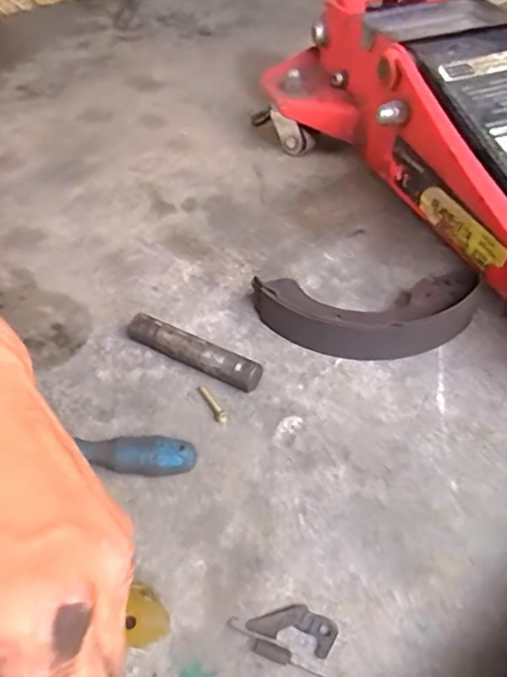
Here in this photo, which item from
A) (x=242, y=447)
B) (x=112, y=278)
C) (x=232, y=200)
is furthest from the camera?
(x=232, y=200)

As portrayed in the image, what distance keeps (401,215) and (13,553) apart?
23.45 inches

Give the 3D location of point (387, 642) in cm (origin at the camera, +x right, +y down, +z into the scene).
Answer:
(8.1, 18.5, 35.7)

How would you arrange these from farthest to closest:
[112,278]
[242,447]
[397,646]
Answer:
1. [112,278]
2. [242,447]
3. [397,646]

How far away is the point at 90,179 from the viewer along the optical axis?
712mm

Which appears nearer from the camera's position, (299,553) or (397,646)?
(397,646)

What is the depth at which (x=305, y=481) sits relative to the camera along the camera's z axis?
0.43 meters

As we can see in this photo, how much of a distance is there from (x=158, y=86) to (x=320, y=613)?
0.79 m

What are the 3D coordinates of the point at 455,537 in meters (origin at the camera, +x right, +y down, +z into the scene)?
(0.137, 0.135, 0.401)

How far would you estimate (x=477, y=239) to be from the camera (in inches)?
21.89

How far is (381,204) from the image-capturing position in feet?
2.23

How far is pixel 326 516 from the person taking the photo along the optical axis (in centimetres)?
41.2

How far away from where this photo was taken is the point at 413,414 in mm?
473

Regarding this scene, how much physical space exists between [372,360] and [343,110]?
0.34 metres

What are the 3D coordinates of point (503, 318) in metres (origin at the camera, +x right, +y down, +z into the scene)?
(0.224, -0.018, 0.535)

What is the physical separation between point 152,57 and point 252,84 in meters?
0.22

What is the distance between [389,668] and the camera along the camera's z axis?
0.35m

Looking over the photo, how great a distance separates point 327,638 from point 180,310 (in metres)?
0.31

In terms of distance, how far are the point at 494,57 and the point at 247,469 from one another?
483 millimetres

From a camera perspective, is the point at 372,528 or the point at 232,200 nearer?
the point at 372,528

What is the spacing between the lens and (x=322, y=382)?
0.50 m

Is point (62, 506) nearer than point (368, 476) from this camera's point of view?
Yes

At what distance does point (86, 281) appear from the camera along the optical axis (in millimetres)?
595
